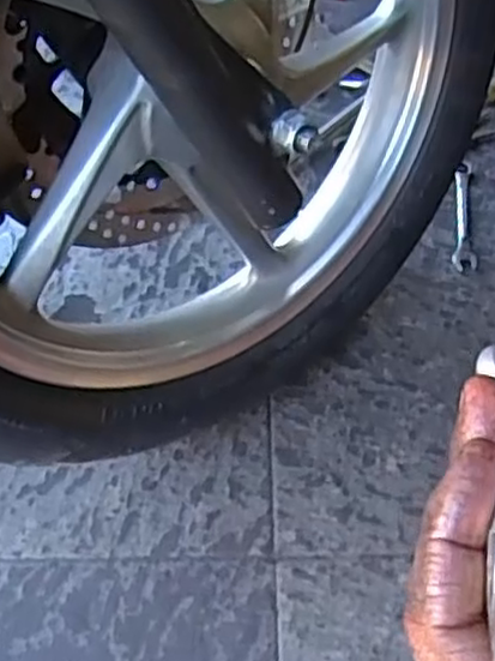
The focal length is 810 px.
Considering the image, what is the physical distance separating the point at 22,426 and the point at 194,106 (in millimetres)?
207

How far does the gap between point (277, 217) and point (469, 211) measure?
0.347 meters

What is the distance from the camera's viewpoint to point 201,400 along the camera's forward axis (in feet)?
1.825

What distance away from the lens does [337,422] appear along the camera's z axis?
0.619m

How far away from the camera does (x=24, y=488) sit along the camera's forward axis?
1.921 feet

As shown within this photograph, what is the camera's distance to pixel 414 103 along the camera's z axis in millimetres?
547

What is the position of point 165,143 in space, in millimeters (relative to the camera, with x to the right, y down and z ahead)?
(-45, -104, 445)

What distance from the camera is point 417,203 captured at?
1.941ft

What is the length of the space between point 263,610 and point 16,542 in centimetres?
17.0

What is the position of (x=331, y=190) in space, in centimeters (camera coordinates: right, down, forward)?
(6.3, -10.6, 60.1)

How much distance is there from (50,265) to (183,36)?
16.4 centimetres

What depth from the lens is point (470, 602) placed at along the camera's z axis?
7.52 inches

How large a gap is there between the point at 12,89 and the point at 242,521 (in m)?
0.322

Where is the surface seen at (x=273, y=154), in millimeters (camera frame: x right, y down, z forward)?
(14, -91, 411)

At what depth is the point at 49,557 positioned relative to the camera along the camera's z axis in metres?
0.567

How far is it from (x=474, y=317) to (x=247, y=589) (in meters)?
0.283

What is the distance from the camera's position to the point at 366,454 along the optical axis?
0.607 meters

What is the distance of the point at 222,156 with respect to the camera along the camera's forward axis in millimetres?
390
